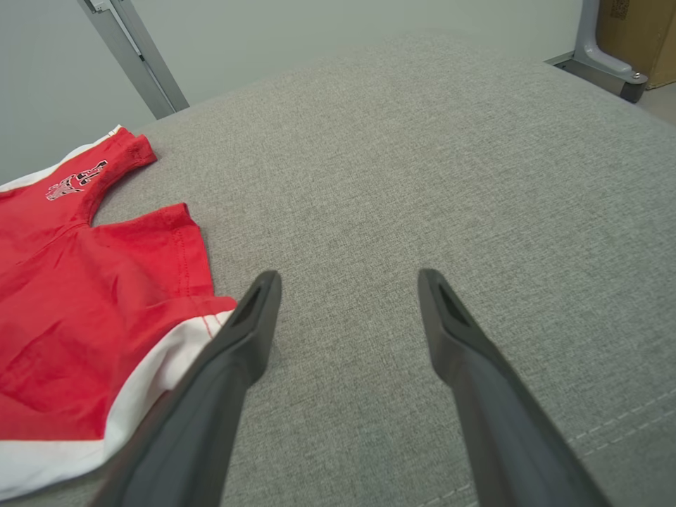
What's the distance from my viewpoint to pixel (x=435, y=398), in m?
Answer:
approximately 0.144 metres
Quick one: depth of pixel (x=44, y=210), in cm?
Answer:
approximately 26.9 centimetres
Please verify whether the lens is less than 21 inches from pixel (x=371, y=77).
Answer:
yes
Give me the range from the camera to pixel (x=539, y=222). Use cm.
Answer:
approximately 18.0 centimetres
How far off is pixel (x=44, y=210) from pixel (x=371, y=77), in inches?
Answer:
approximately 11.8 inches
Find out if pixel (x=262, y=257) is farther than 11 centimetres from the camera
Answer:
yes
